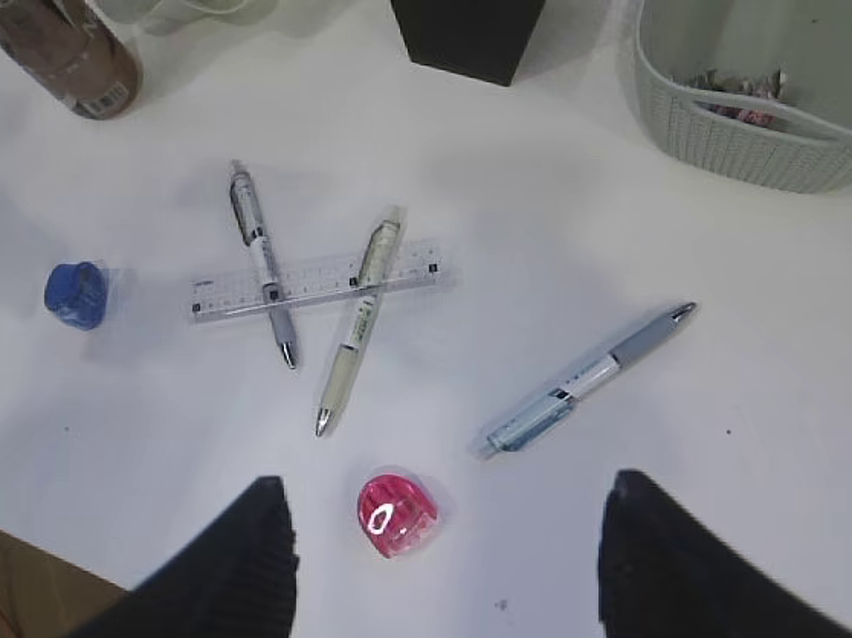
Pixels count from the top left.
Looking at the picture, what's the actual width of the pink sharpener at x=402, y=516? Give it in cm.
Around 4 cm, I'd say.
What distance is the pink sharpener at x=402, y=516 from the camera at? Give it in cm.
40 cm.
